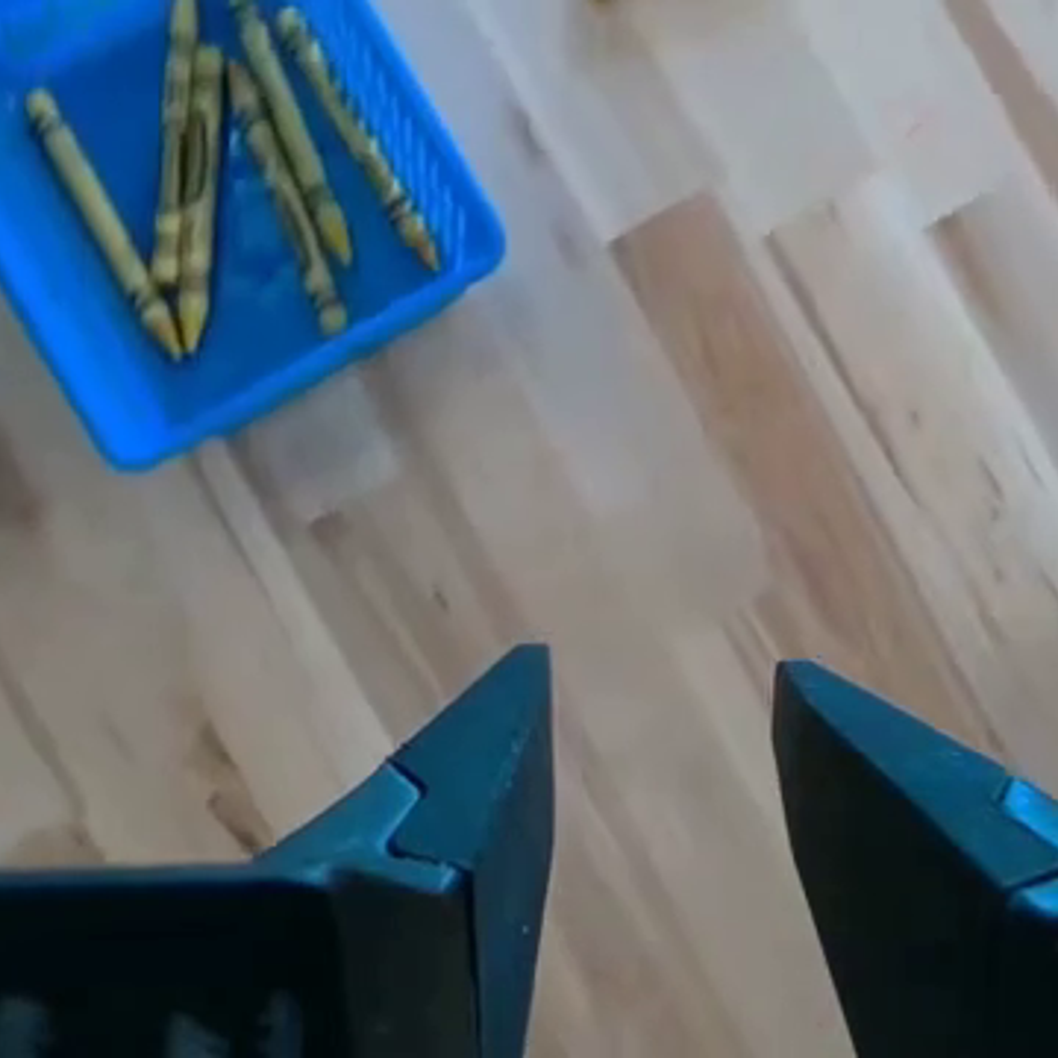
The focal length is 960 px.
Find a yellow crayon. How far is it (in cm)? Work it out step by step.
Pixel: (63, 145)
Opposite edges: (33, 96), (177, 355)
Span in pixels = √((177 − 33)² + (355 − 96)²) = 296 px
Real span ≈ 9.0 cm
Depth = focal length × real span ÷ span in pixels = 960 × 9.0 ÷ 296 = 29.2 cm
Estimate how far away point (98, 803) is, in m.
0.288
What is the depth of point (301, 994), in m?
0.036
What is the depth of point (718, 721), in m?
0.296
